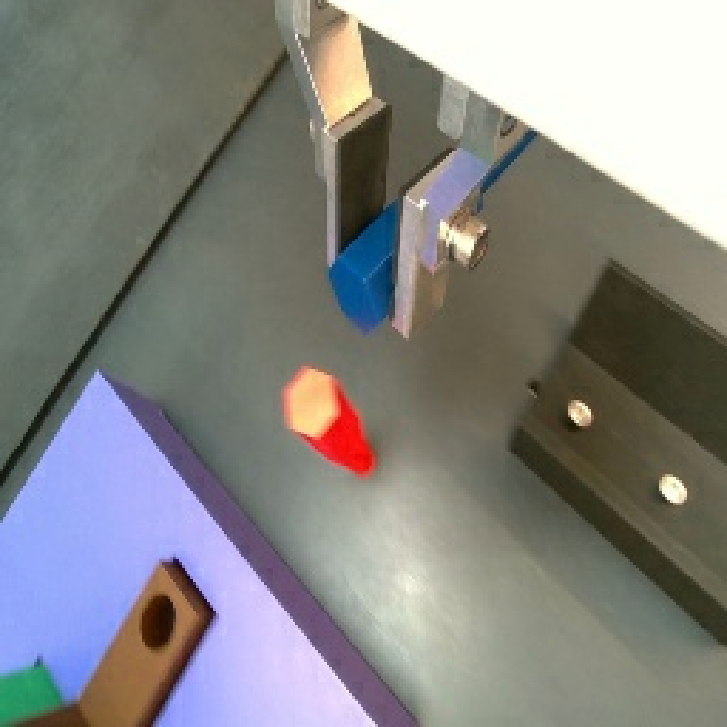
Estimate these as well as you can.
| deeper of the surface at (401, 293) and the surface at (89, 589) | The surface at (89, 589). |
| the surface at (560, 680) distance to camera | 22.2 centimetres. |
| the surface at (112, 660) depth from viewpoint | 20.8 centimetres. |
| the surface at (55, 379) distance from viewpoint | 32.2 centimetres. |
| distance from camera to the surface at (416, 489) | 25.9 centimetres. |
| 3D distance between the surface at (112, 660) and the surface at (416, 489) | 16.7 centimetres. |
